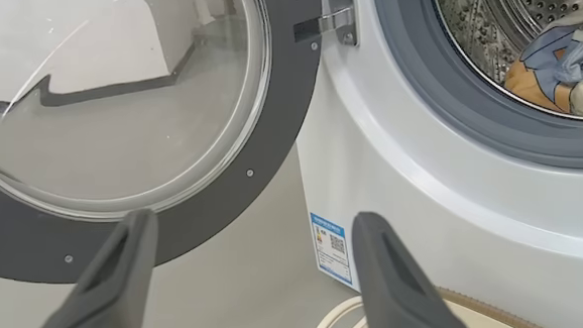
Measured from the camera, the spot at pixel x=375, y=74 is 20.1 inches away.
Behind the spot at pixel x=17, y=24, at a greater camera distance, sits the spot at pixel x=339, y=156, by 9.6 inches.
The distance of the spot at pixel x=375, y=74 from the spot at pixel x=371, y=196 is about 5.7 inches.
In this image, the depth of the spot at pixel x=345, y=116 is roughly 21.5 inches.
